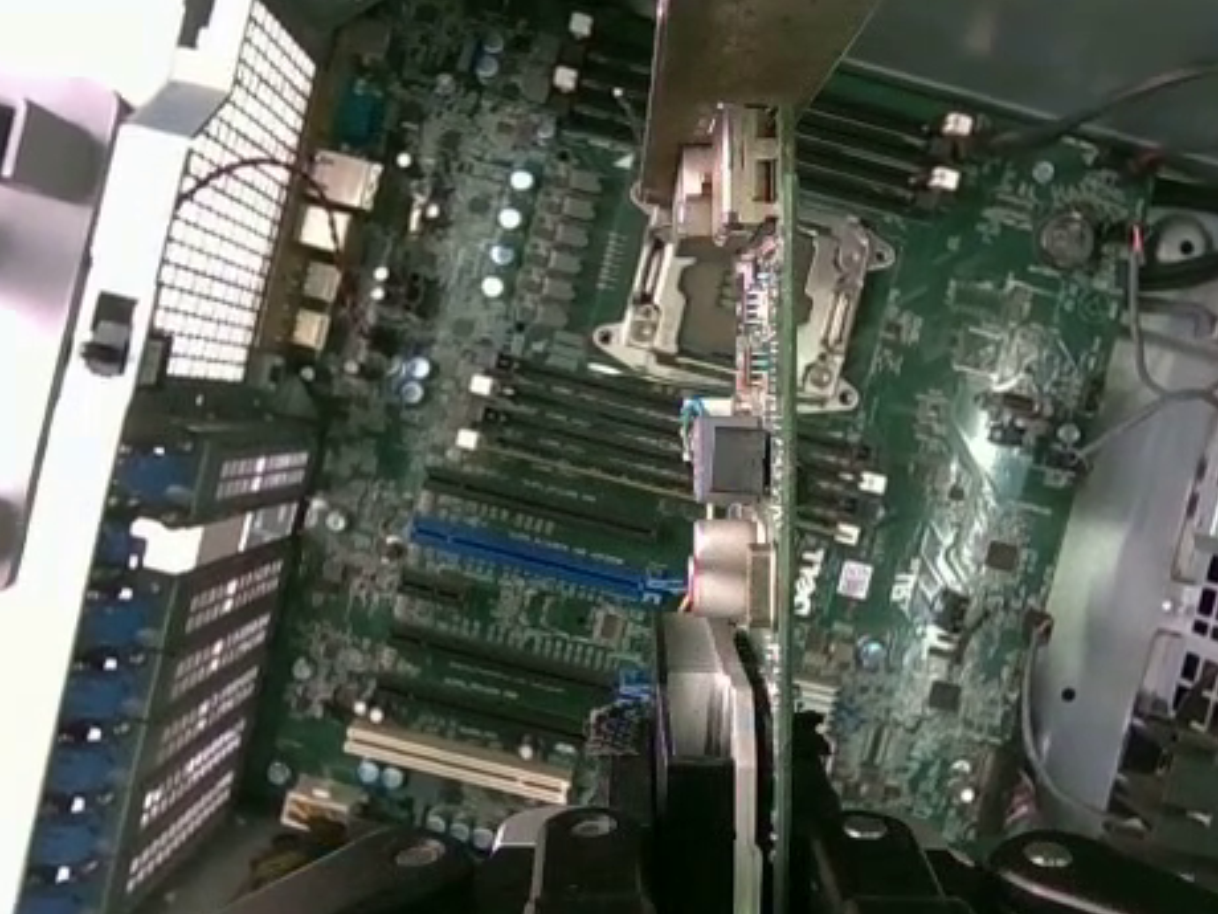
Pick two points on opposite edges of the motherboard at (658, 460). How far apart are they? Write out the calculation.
True span ≈ 29.3 cm
Edges: (304, 380), (1058, 552)
Span in the image = √((1058 - 304)² + (552 - 380)²) = 773 px
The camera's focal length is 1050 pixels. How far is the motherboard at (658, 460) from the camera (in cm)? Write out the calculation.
Distance from the camera = focal length · true span / span in the image = 1050 · 29.3 / 773 = 39.8 cm
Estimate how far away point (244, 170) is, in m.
0.314
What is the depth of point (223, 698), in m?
0.352
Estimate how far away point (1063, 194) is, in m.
0.395
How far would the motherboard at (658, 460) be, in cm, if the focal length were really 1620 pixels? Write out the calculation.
Distance from the camera = focal length · true span / span in the image = 1620 · 29.3 / 773 = 61.4 cm
